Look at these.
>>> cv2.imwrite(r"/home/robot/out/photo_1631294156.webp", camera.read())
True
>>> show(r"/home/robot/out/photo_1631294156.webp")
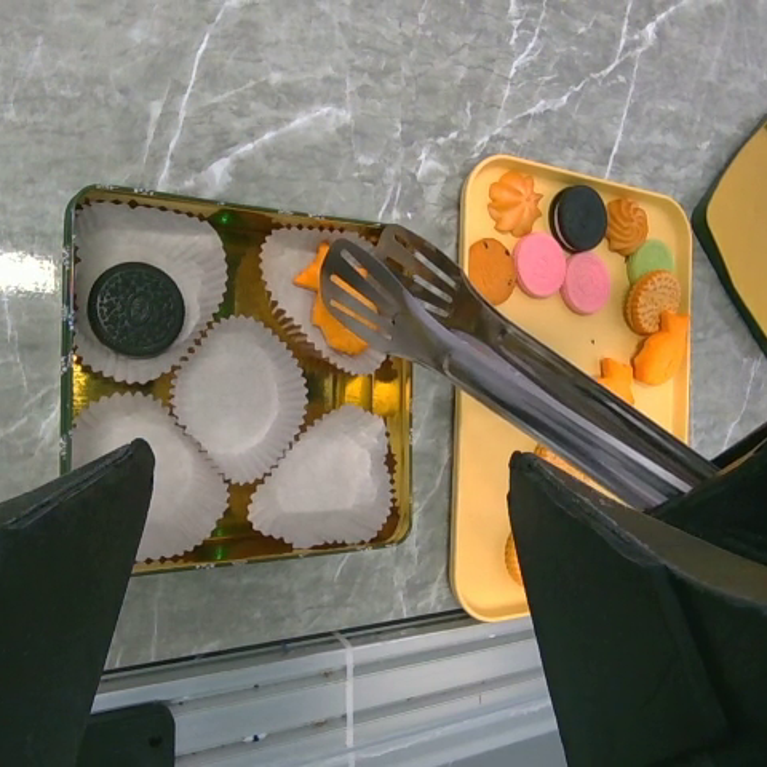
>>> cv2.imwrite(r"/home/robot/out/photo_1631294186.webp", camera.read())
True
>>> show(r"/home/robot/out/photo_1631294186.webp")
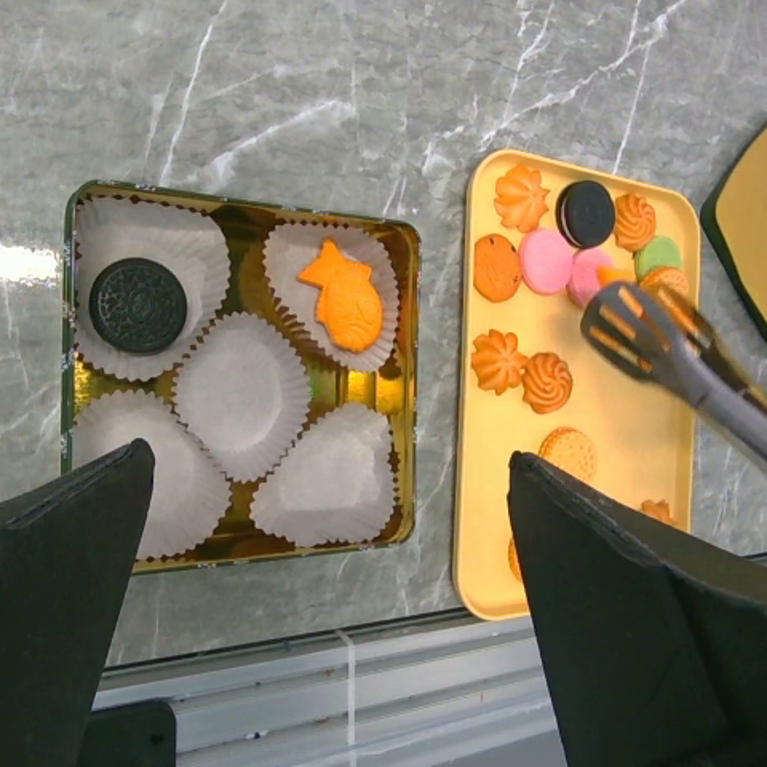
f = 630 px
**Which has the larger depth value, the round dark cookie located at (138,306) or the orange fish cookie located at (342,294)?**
orange fish cookie

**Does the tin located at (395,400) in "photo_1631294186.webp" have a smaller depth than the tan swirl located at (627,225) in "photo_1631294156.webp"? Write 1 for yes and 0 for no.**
1

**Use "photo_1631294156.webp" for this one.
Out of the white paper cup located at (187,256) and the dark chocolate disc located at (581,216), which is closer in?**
white paper cup

